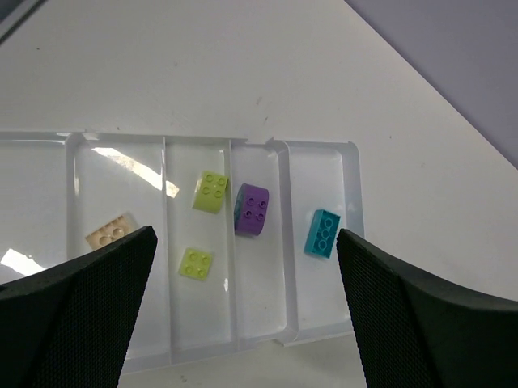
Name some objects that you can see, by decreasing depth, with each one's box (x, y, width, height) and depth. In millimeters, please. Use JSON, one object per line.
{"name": "teal toy brick", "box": [304, 209, 37, 50], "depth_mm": 450}
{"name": "white compartment tray", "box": [0, 133, 363, 240], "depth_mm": 407}
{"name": "lime green toy brick", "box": [193, 171, 35, 42], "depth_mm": 399}
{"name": "purple toy brick", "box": [234, 183, 35, 53], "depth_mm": 393}
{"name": "lime green toy brick", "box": [179, 248, 33, 32], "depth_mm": 385}

